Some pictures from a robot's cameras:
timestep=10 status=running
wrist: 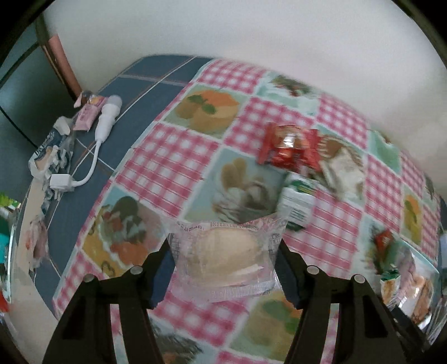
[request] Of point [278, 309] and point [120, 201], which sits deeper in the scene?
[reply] I think point [120, 201].
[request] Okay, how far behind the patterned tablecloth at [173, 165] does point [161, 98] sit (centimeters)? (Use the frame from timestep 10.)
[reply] Close to 6.0 centimeters.
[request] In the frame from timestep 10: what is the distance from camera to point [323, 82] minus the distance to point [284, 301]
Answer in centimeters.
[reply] Around 11.5 centimeters, I think.
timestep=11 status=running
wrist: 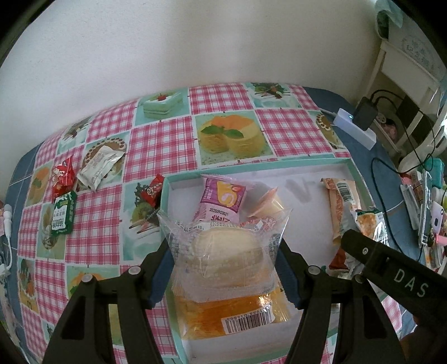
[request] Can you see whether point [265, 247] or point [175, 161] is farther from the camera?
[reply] Point [175, 161] is more distant.
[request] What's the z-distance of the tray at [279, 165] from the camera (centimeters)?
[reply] The tray at [279, 165] sits about 22.2 centimeters away.
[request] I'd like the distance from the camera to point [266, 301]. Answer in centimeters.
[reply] Estimated at 13.0 centimeters.
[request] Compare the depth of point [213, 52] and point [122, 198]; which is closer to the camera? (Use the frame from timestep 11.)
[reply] It looks like point [122, 198] is nearer.
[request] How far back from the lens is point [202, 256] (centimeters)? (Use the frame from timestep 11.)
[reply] That's 9.5 centimeters.
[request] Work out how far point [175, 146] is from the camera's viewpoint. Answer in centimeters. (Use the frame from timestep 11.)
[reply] Estimated at 26.7 centimeters.
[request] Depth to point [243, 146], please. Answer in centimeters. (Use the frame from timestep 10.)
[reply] 24.1 centimeters or so.
